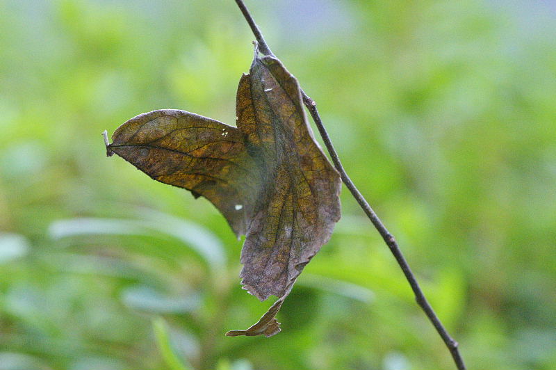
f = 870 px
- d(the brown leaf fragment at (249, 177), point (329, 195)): 3.5 centimeters
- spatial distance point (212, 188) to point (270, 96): 4.2 centimeters
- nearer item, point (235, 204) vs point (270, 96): Point (270, 96)
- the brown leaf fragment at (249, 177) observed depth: 22.7 centimeters
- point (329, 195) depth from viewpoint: 19.8 centimeters
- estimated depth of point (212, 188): 23.4 centimeters
